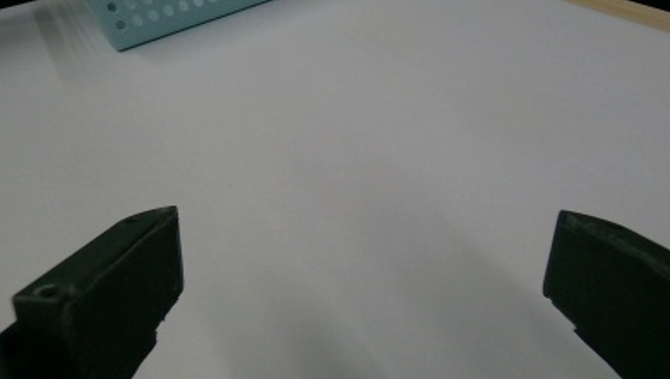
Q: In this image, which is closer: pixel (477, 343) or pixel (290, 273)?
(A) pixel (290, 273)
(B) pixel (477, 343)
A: (B)
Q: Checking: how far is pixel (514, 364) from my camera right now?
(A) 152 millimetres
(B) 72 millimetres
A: (A)
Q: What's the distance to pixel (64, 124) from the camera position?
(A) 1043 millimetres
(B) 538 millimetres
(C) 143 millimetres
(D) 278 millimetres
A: (D)
